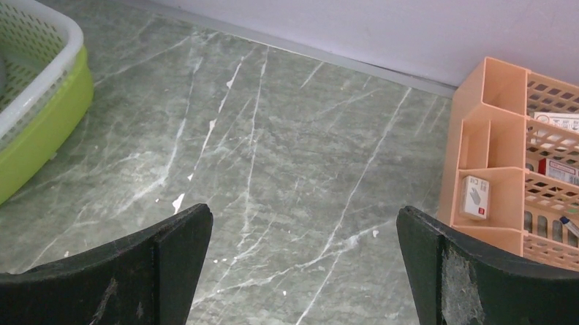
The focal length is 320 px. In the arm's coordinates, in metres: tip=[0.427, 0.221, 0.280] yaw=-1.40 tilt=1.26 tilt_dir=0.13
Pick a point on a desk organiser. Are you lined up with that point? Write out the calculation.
Desk organiser: pixel (505, 131)
Spot straight below the gripper: (286, 270)
Error right in the picture ≈ 0.298 m
Error up in the picture ≈ 0.186 m
Picture right, in the arm's axes = (cos(yaw), sin(yaw)) = (cos(-1.40), sin(-1.40)) = (0.170, -0.985)
Picture up, in the arm's axes = (-sin(yaw), cos(yaw)) = (0.985, 0.170)
Move = error right × picture right + error up × picture up = 0.298 × (0.170, -0.985) + 0.186 × (0.985, 0.170) = (0.234, -0.262) m
Goal = tip + move = (0.427, 0.221) + (0.234, -0.262) = (0.661, -0.041) m
Distance to move = √(0.234² + (-0.262)²) = 0.351 m
Lined up (within 0.02 m)? 0.351 ≥ 0.02, so no
